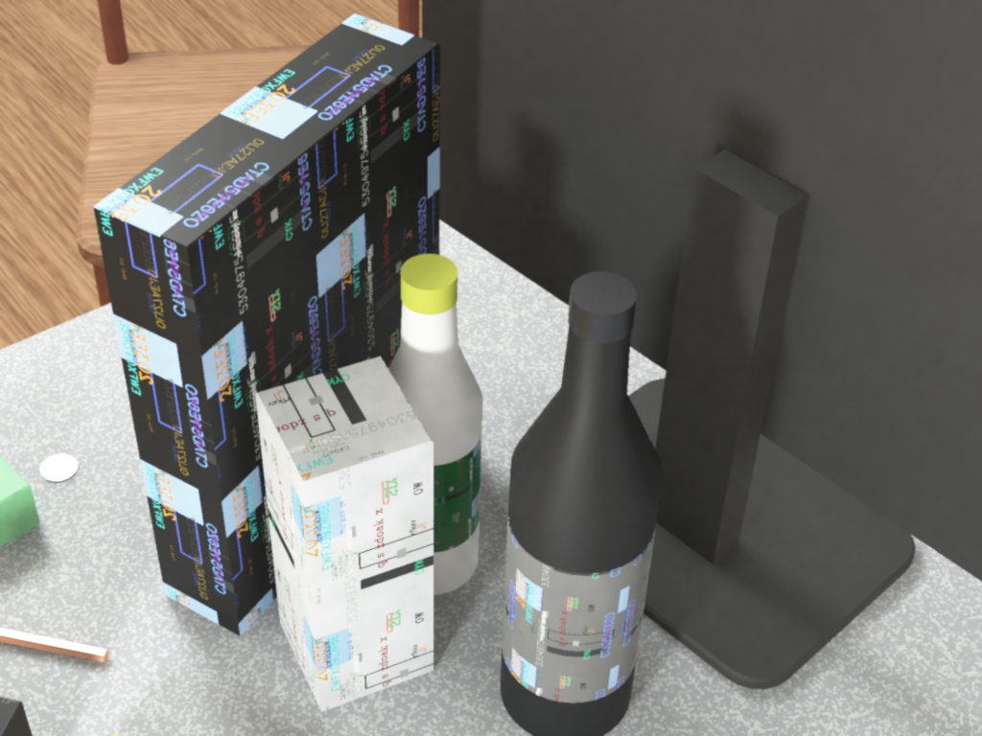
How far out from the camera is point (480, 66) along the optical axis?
95.2 cm

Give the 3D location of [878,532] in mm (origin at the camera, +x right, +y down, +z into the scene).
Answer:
(244, 104, 997)

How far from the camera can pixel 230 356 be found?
0.81 m

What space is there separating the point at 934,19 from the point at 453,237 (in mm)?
570

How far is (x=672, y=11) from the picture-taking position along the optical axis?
813 millimetres

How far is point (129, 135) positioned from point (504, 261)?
1.03 meters

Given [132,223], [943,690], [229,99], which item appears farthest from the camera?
[229,99]

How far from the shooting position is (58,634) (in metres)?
0.94

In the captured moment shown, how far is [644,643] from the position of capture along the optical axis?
0.94 m

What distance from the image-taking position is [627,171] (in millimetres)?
899

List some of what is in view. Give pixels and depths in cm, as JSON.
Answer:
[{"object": "monitor", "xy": [771, 280], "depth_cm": 82.3}, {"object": "coin", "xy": [58, 468], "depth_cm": 103.1}]

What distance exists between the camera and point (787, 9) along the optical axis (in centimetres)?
75.7

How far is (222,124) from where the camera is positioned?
2.654 feet

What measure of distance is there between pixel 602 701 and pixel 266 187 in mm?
334

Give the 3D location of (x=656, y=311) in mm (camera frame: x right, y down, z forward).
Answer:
(98, -33, 940)

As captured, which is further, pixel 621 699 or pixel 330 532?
pixel 621 699

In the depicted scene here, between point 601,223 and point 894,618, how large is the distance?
0.979ft

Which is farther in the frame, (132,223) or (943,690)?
(943,690)
